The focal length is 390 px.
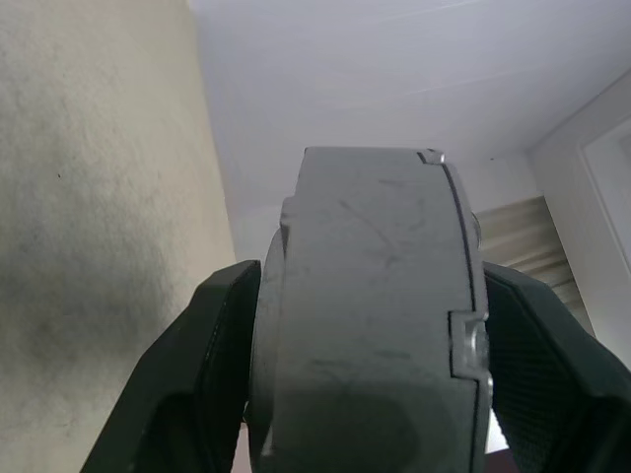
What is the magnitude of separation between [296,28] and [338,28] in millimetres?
92

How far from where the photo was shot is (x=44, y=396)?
0.150m

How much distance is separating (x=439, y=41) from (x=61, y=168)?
899mm

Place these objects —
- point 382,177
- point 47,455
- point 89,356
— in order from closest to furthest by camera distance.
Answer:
1. point 382,177
2. point 47,455
3. point 89,356

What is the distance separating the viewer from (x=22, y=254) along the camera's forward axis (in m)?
0.156

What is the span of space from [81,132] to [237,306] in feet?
0.668

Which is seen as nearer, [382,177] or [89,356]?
[382,177]

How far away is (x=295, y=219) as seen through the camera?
0.256 ft

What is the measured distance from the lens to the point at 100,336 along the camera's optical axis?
0.623ft

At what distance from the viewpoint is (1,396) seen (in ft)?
0.433

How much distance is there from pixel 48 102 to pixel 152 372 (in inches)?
7.92

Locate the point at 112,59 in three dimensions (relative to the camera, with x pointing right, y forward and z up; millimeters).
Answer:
(-157, 296, 139)

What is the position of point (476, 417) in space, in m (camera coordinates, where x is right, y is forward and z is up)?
(0.025, 0.061, -0.028)

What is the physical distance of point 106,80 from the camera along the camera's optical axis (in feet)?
0.902

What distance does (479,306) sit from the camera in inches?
2.67

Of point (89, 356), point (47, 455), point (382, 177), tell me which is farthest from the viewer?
point (89, 356)

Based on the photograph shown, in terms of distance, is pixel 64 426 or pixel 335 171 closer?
pixel 335 171

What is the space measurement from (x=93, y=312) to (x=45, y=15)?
170 millimetres

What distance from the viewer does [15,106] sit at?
0.175 metres

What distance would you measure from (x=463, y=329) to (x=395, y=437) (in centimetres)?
2.1

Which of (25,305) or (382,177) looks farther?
(25,305)

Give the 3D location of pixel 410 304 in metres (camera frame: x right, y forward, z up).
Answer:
(0.016, 0.068, -0.011)

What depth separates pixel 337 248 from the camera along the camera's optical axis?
0.244 feet
